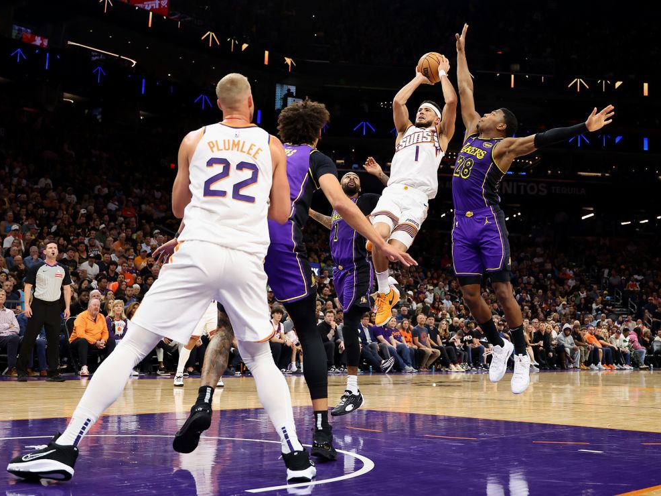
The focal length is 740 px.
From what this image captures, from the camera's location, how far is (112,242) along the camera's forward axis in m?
16.5

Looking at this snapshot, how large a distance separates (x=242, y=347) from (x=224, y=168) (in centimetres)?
88

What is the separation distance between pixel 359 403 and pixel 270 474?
7.77ft

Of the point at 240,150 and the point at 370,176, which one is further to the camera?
the point at 370,176

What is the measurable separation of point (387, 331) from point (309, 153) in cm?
1222

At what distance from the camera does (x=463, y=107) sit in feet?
22.5

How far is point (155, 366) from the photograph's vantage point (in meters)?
13.8

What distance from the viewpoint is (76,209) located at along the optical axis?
1813 cm

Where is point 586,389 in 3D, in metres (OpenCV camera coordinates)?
(3.80, 2.09, 11.06)

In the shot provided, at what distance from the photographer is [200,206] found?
347cm

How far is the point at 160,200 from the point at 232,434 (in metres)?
18.8

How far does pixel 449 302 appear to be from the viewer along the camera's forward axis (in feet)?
69.5

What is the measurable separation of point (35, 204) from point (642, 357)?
17858 mm

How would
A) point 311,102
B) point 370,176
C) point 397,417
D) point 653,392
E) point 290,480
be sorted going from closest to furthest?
point 290,480 → point 311,102 → point 397,417 → point 653,392 → point 370,176

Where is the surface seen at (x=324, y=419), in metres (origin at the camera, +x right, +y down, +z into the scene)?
(-0.03, 0.97, 4.20)

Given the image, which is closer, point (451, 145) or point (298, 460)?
point (298, 460)

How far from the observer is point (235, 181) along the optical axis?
3.49 m

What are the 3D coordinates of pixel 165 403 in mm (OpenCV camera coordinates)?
(-1636, 1546, 7321)

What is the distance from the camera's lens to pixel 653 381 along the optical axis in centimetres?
1423

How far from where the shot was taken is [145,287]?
45.3 ft

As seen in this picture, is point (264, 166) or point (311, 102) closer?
point (264, 166)

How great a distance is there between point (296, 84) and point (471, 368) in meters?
18.1

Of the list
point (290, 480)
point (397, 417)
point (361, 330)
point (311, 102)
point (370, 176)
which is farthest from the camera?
point (370, 176)
